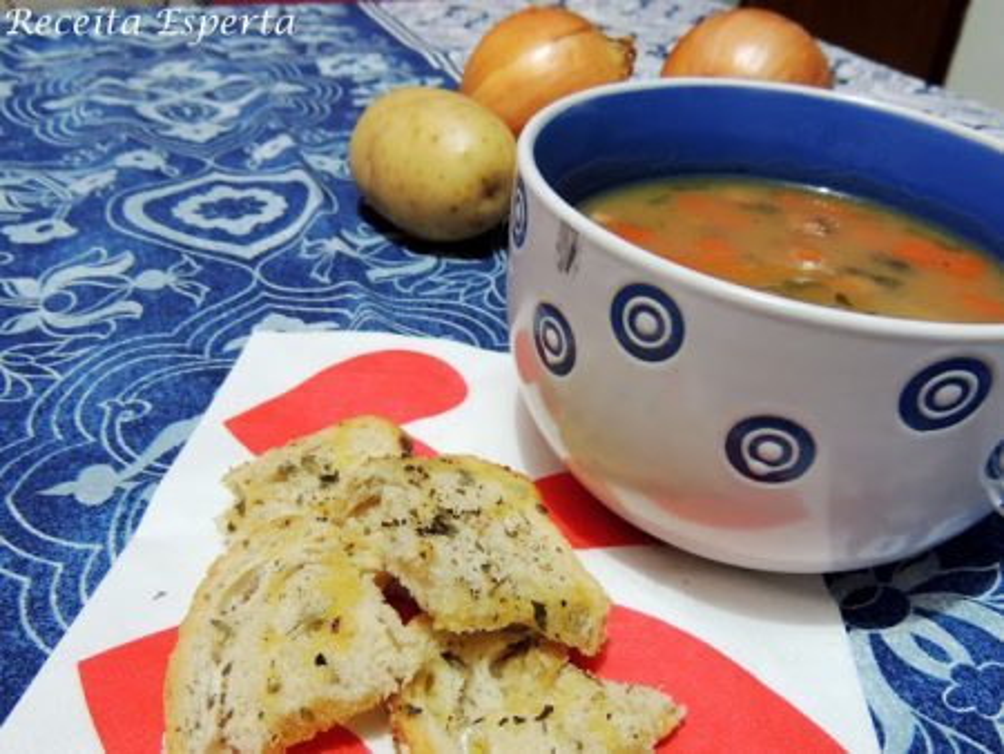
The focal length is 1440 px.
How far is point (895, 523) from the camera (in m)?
0.37
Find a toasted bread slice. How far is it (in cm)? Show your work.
Location: (478, 549)
Edges: (360, 474), (603, 630)
Span in the image = sqrt((603 - 360)**2 + (630 - 474)**2) = 289 px
Actual span ~ 7.4 cm
Depth = focal length * actual span / span in the image = 1440 * 7.4 / 289 = 36.9 cm
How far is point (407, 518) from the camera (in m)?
0.37
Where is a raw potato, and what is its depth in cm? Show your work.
Location: (433, 163)
Edges: (360, 121), (507, 204)
Span in the image = sqrt((507 - 360)**2 + (204 - 121)**2) = 169 px
Actual span ~ 6.5 cm
Depth = focal length * actual span / span in the image = 1440 * 6.5 / 169 = 55.4 cm
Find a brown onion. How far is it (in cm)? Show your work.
Location: (541, 61)
Edges: (460, 83), (632, 41)
Span in the image = sqrt((632 - 460)**2 + (83 - 41)**2) = 177 px
Actual span ~ 7.6 cm
Depth = focal length * actual span / span in the image = 1440 * 7.6 / 177 = 61.8 cm
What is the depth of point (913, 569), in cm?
40.8
